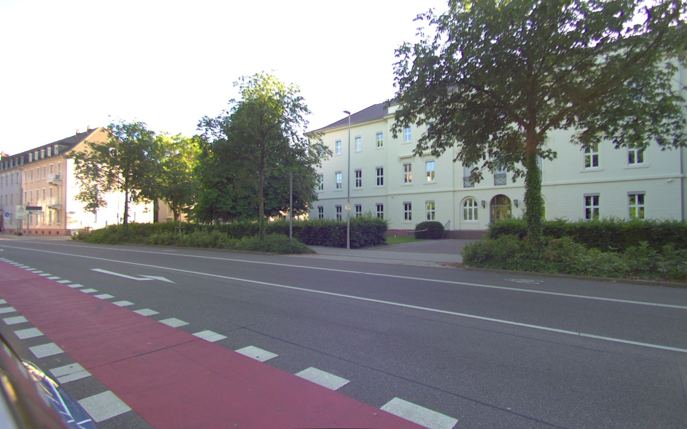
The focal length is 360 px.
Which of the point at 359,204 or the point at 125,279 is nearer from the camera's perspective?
the point at 125,279

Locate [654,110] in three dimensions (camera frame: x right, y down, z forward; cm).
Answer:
(880, -278, 992)

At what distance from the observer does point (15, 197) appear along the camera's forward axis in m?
62.9

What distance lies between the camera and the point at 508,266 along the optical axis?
11570 mm

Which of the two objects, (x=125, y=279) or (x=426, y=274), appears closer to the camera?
(x=125, y=279)

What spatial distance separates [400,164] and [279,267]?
2799cm

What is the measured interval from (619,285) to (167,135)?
49.9m

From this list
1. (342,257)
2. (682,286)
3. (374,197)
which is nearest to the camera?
(682,286)

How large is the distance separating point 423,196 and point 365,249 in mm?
15526

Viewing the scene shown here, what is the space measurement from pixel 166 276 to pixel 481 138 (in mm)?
10416

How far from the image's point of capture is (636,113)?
928 centimetres

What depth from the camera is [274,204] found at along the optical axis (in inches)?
1306

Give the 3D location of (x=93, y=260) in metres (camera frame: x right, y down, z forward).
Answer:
(-10.35, 1.93, 15.08)

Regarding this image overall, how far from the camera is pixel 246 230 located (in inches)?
1140

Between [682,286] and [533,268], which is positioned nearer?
[682,286]

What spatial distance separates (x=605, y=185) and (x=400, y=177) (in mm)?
17672

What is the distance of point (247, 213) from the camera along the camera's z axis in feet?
108

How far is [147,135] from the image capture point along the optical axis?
30574 millimetres

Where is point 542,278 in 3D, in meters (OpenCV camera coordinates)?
(5.79, 1.79, 10.09)

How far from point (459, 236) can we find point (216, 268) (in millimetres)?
23896

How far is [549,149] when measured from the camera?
13.2 m

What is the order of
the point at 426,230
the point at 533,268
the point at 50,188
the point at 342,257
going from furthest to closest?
the point at 50,188 → the point at 426,230 → the point at 342,257 → the point at 533,268

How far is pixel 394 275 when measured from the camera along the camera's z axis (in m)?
10.6
